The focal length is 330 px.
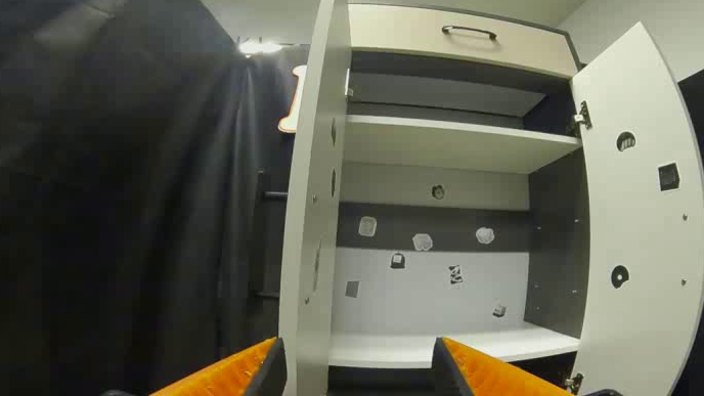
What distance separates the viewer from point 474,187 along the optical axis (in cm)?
79.6

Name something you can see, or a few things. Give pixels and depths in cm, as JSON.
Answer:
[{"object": "white shoe cabinet", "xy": [458, 145], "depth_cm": 64.1}, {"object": "top drawer", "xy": [468, 36], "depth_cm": 57.0}]

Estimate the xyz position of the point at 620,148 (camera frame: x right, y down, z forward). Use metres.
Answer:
(0.438, -0.091, 0.395)

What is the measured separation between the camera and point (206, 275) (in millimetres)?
889

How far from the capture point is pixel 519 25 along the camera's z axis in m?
0.576

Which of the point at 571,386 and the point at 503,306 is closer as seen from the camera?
the point at 571,386

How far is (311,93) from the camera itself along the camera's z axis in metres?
0.258

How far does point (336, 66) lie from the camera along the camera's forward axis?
0.367 m

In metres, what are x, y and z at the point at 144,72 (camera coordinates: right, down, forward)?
(-0.544, -0.370, 0.669)

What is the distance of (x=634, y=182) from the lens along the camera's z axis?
35.8 centimetres

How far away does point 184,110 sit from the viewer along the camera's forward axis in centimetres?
85.6

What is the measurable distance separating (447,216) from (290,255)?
2.073ft

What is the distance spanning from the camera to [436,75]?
25.36 inches

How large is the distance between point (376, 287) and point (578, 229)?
1.602ft

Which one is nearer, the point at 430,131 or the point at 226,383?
the point at 226,383

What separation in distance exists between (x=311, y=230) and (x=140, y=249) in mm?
636

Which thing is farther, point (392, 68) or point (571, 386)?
point (392, 68)

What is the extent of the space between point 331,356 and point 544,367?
1.540 feet
